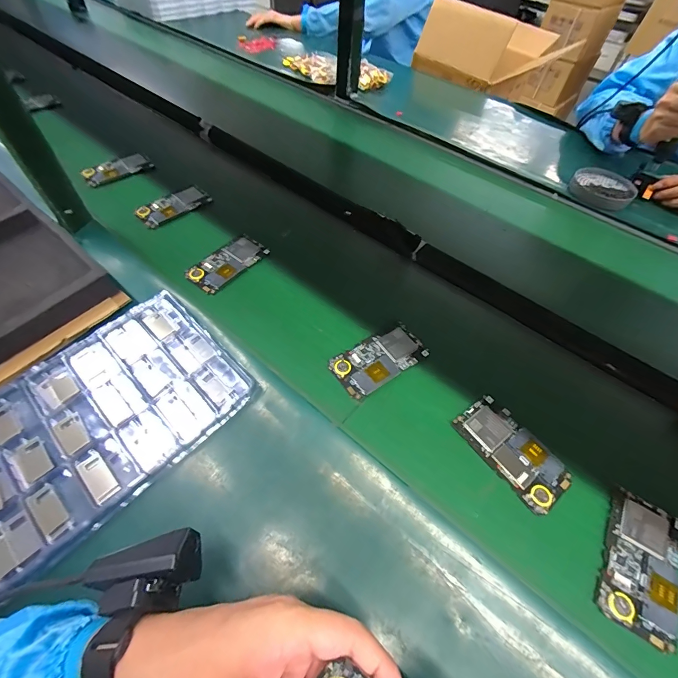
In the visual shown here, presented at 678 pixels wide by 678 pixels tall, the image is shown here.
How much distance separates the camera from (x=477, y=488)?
0.374m

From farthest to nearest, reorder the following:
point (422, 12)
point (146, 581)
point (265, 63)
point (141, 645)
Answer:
point (422, 12)
point (265, 63)
point (146, 581)
point (141, 645)

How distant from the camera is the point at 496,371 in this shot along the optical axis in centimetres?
63.3

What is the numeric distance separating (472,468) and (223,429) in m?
0.282

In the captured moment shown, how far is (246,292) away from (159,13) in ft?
3.991

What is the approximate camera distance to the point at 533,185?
0.711 metres

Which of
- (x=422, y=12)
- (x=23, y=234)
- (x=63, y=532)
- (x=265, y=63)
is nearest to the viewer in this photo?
(x=63, y=532)

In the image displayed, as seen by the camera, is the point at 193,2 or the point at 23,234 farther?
the point at 193,2

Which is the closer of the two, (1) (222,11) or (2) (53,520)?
(2) (53,520)

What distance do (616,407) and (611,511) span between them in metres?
0.211

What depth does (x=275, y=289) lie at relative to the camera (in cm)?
53.3

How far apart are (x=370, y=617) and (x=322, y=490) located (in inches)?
4.43

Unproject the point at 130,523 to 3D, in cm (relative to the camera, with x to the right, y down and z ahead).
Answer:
(-20.7, 18.3, 34.8)

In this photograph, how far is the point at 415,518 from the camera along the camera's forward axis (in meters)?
0.349

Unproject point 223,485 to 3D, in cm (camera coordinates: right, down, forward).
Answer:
(-12.1, 15.4, 36.8)

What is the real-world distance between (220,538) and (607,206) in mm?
831

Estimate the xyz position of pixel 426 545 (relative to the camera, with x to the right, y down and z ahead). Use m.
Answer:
(0.084, 0.199, 0.338)

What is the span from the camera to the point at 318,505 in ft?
1.169

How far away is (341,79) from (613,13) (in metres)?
2.123

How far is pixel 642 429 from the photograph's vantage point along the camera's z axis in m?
0.493

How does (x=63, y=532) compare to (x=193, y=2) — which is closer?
(x=63, y=532)

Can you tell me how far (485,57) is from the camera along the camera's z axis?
42.72 inches

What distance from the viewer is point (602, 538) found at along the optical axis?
1.164 feet
